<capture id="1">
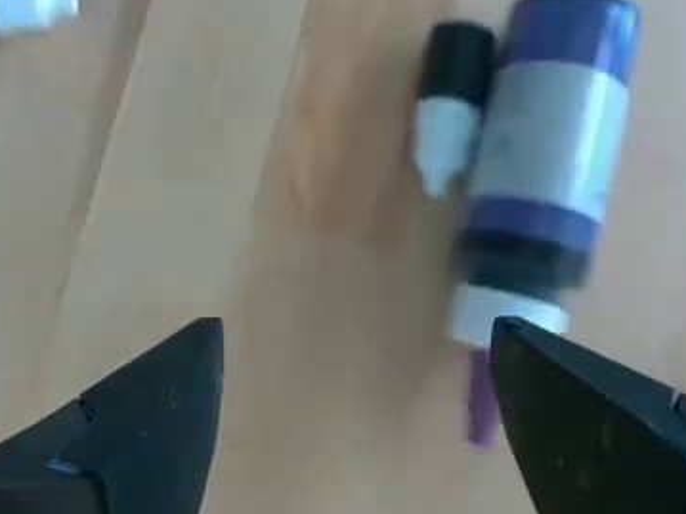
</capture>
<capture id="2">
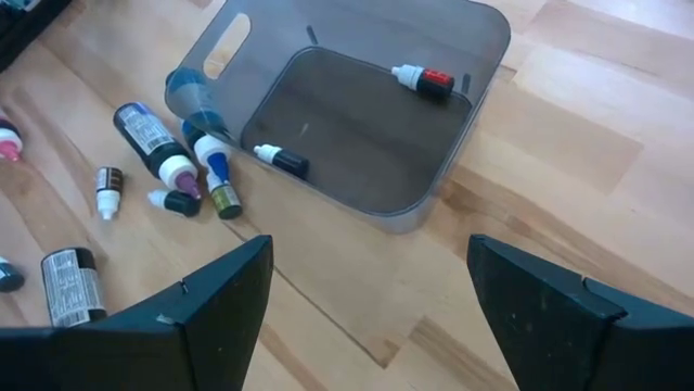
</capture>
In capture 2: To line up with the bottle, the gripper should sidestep left.
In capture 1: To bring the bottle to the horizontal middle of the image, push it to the left.
